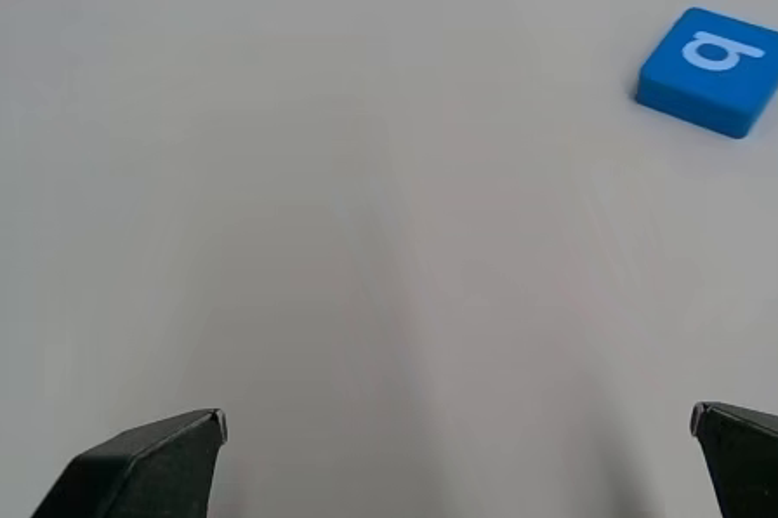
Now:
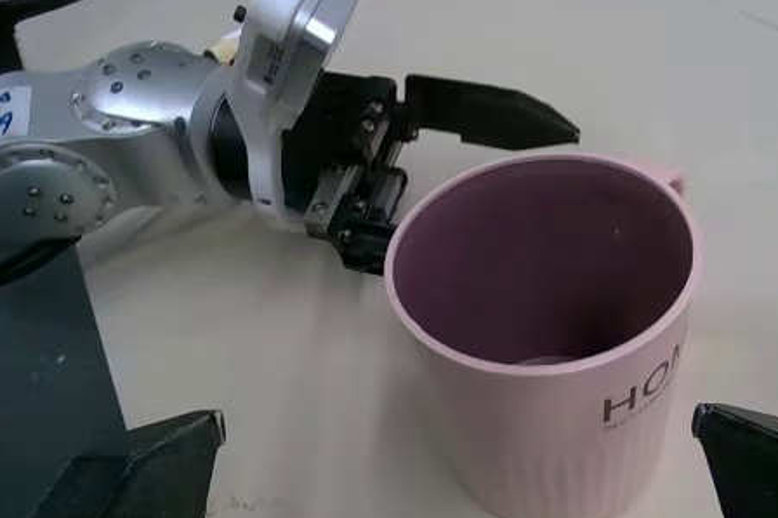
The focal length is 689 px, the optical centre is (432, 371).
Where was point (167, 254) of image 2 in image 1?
out of view
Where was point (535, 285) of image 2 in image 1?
out of view
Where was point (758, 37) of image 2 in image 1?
out of view
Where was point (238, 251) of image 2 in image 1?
out of view
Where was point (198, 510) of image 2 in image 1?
on the gripper
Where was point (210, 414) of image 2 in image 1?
on the gripper
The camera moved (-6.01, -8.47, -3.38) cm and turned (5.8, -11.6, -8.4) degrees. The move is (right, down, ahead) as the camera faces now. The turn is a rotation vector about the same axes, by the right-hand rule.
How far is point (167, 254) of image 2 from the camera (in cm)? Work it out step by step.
Same point in image 1: out of view, so can't triangulate
Depth by eye ≈ 35.8 cm
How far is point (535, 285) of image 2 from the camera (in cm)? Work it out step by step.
Same point in image 1: out of view, so can't triangulate
Depth by eye ≈ 23.4 cm
